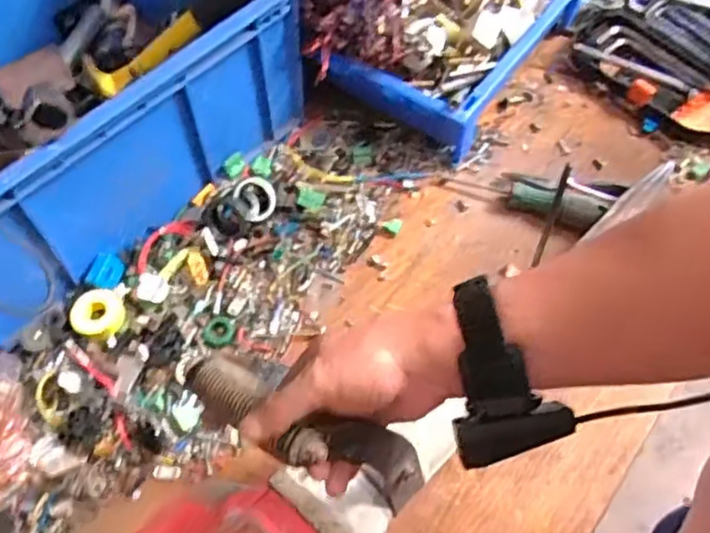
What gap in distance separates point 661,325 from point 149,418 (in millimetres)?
442

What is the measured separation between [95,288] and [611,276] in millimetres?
500

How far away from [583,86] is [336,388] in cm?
62.9

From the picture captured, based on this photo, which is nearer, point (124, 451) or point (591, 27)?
point (124, 451)

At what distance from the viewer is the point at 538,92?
0.860 m

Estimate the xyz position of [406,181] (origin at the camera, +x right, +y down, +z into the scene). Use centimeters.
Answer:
(5.9, -9.2, 78.2)

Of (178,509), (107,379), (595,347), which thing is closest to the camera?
(595,347)

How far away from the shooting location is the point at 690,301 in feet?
1.130

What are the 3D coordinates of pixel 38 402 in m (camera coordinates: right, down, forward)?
(-0.301, 0.131, 0.616)

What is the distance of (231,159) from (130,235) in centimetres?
13.7

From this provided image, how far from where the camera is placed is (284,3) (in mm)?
670

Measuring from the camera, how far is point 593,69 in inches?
33.90

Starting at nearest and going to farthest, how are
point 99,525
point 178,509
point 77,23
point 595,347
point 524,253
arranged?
point 595,347 → point 178,509 → point 99,525 → point 524,253 → point 77,23

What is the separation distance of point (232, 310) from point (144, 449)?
0.167 meters

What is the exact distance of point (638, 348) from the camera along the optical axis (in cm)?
35.4

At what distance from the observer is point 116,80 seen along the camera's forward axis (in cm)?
74.0

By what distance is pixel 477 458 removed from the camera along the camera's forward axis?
387 mm

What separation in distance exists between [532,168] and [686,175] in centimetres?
17.1

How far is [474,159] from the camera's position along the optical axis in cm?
80.1

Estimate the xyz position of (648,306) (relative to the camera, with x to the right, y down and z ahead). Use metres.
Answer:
(0.153, 0.023, 0.350)

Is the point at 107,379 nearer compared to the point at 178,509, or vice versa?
the point at 178,509

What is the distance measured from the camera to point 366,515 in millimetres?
490

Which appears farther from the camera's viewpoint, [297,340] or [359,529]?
[297,340]
